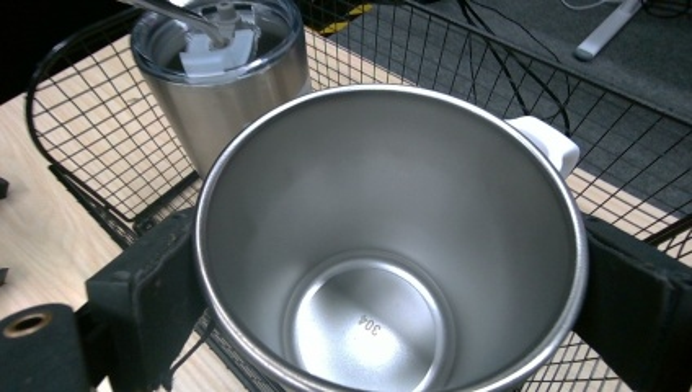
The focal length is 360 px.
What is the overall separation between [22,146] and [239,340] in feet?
1.500

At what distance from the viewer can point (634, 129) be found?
120.5 cm

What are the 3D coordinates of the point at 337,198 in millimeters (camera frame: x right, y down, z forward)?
(-3, 1, 116)

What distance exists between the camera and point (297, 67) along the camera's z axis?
7.40 inches

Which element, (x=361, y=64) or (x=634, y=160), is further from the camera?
(x=634, y=160)

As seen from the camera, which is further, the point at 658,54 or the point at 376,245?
the point at 658,54

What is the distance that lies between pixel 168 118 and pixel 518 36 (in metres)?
1.609

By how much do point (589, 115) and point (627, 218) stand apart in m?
1.157

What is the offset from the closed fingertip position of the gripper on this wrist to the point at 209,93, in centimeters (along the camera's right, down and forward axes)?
(-7.3, -5.5, 5.5)

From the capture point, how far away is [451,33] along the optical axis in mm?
1470

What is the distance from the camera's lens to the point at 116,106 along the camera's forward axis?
1.311 ft

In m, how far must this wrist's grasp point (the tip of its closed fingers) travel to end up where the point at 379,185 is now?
0.011

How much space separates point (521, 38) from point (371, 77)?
133.0cm

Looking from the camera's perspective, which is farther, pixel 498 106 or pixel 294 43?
pixel 498 106

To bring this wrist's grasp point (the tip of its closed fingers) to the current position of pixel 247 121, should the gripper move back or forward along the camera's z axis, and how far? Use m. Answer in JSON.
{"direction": "forward", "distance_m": 0.072}

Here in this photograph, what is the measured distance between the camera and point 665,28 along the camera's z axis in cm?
145.5

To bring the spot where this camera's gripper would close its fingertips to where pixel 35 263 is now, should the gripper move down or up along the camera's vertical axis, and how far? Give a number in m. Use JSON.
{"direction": "down", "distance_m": 0.053}

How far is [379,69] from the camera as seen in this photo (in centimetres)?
42.8

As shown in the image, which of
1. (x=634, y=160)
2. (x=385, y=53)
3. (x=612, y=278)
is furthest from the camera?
(x=385, y=53)

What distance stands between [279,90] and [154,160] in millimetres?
241

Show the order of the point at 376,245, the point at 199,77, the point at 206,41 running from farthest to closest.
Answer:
the point at 206,41, the point at 199,77, the point at 376,245

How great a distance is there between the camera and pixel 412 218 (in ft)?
0.390

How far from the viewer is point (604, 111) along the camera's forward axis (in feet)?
4.104

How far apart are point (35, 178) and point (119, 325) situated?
40.3cm

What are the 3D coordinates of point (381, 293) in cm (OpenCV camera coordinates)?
(1.2, 3.3, 12.1)

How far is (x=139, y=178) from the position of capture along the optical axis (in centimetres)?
34.9

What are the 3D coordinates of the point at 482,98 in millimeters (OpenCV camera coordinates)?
(491, -348, 1269)
